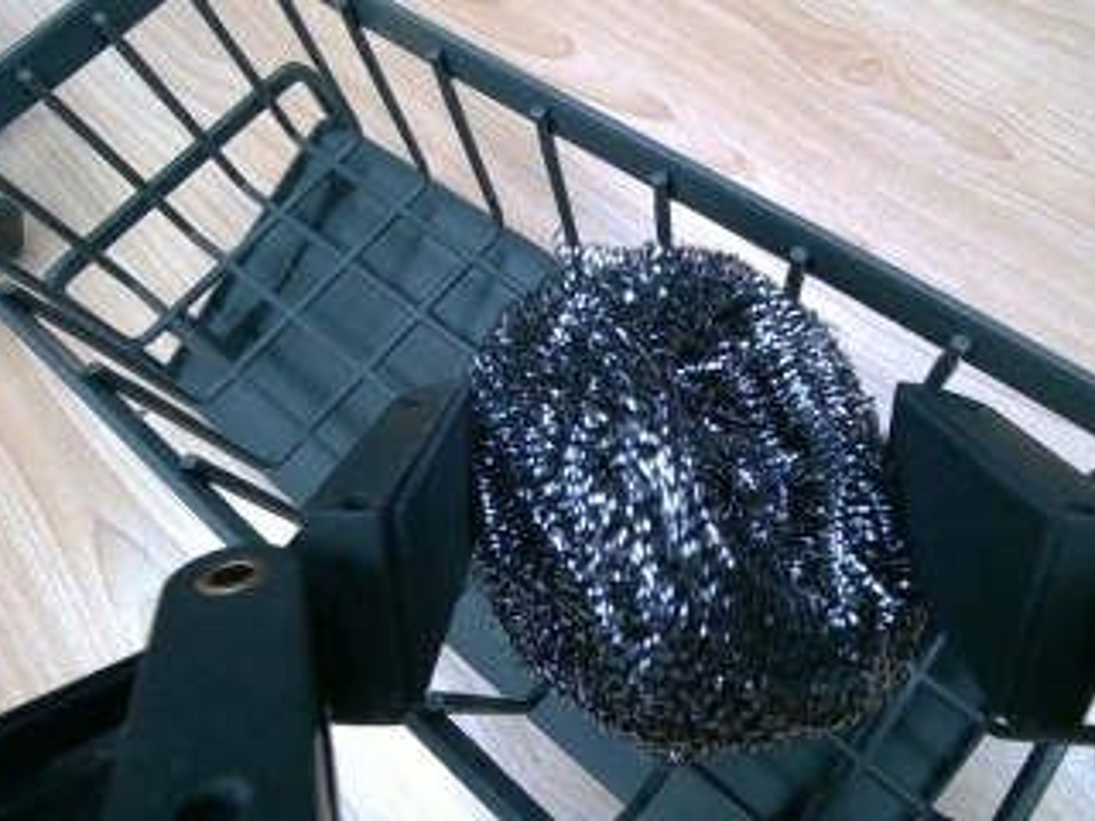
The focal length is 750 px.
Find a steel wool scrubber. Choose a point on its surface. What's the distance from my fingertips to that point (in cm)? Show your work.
Where the fingertips would meet: at (680, 453), depth ≈ 11.2 cm
Steel wool scrubber: at (696, 566), depth ≈ 8.5 cm
Forward = object depth - fingertip depth = 8.5 - 11.2 = -2.7 cm
Right of the fingertips ≈ 0.0 cm
Down from the fingertips ≈ 1.1 cm
Distance = sqrt(forward^2 + right^2 + down^2) = sqrt((-2.7)^2 + 0.0^2 + 1.1^2) = 2.9 cm
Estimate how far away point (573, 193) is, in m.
0.25
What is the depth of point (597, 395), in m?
0.09
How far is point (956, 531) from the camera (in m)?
0.08
